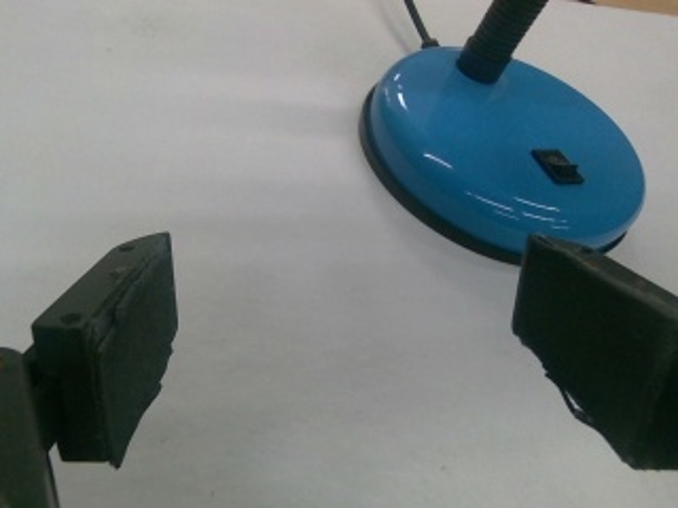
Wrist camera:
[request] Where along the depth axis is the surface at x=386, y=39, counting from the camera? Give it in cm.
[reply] 30.3 cm.
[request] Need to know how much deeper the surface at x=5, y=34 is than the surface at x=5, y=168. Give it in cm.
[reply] 4.6 cm.
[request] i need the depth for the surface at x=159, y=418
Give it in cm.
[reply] 12.9 cm.
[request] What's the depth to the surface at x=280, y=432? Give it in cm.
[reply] 13.7 cm.
